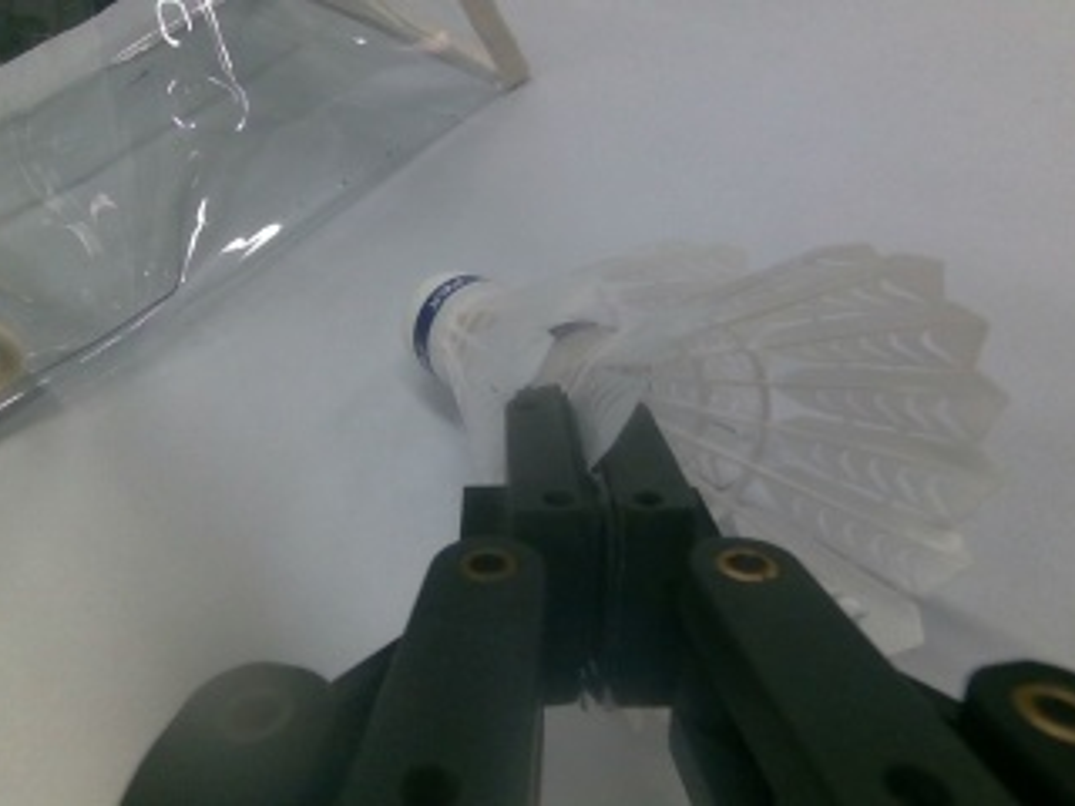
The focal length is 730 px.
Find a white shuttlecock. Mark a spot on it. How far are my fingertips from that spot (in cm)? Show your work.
Where the fingertips would meet: pixel (564, 444), depth ≈ 11.2 cm
White shuttlecock: pixel (797, 364), depth ≈ 12.2 cm
Forward = object depth - fingertip depth = 12.2 - 11.2 = 1.0 cm
Right of the fingertips ≈ 4.0 cm
Down from the fingertips ≈ -1.3 cm
Total distance = √(forward² + right² + down²) = √(1.0² + 4.0² + (-1.3)²) = 4.3 cm
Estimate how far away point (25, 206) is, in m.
0.277
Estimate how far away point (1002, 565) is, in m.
0.123
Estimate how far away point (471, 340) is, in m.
0.138
